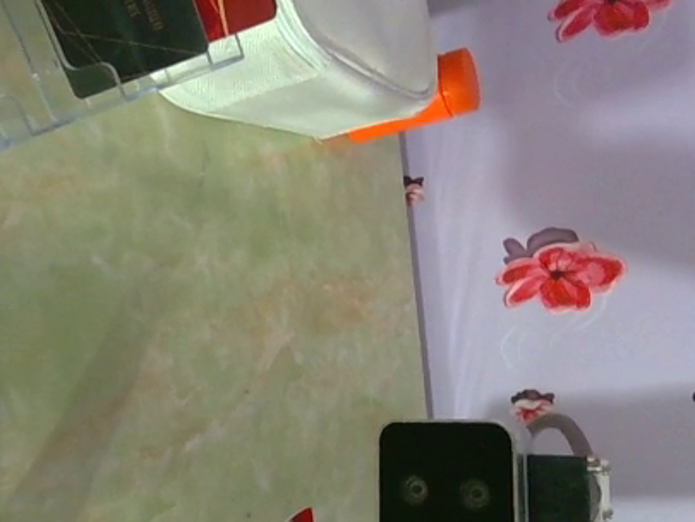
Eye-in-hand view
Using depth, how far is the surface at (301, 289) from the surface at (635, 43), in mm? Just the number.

449

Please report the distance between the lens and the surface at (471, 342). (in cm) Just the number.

74.1

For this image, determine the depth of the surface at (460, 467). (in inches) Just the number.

7.7

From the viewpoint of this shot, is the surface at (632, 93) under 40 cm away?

No.

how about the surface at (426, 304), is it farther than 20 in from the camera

Yes.

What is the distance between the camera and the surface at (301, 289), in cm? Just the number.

48.4

